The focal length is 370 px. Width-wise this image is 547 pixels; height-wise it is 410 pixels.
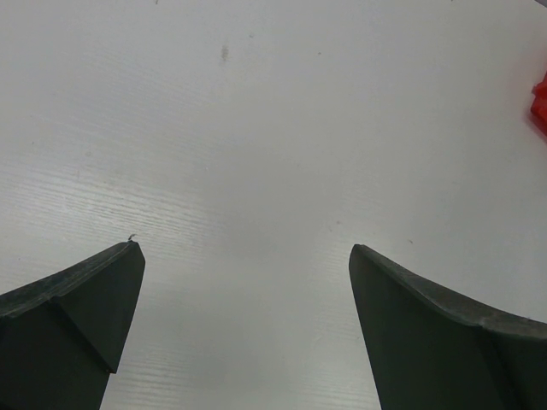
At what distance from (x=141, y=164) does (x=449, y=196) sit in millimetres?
339

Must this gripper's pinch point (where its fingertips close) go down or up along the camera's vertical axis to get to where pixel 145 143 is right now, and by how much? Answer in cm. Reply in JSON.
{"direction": "up", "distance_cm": 6.9}

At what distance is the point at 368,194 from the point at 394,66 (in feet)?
0.52

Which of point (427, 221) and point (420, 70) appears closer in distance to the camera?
point (427, 221)

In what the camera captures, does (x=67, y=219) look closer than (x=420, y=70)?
Yes

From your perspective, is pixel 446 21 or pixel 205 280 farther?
pixel 446 21

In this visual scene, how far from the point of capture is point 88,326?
0.10m

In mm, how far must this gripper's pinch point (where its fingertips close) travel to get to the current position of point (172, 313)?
176

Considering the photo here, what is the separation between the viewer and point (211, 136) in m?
0.33

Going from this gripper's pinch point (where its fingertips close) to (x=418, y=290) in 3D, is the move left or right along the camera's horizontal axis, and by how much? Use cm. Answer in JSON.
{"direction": "right", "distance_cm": 4.8}

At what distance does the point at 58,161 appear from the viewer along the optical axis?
10.92 inches

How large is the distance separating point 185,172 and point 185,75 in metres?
0.09

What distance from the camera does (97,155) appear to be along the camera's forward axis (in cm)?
28.9

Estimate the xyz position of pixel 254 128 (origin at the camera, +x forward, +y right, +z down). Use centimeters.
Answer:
(34.8, -1.8, -7.2)

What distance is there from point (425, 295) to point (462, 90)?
17.98 inches

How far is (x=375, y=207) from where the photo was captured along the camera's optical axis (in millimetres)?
391

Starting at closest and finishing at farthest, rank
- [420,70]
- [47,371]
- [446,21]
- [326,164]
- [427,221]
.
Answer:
[47,371], [326,164], [427,221], [420,70], [446,21]

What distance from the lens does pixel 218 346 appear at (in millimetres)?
306

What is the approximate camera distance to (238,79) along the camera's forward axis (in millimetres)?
349

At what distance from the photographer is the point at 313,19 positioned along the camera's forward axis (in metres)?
0.39

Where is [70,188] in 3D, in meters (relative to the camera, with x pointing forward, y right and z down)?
(0.278, -0.157, -0.013)

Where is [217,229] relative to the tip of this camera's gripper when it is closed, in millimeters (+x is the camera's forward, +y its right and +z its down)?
(171, -37, 3)

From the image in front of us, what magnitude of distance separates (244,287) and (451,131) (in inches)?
12.35

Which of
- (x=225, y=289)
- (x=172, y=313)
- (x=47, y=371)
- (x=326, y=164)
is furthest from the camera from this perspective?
(x=326, y=164)

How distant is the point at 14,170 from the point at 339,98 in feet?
0.99

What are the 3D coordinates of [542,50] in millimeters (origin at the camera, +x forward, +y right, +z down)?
(546, 384, -221)

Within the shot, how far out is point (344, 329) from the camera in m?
0.36
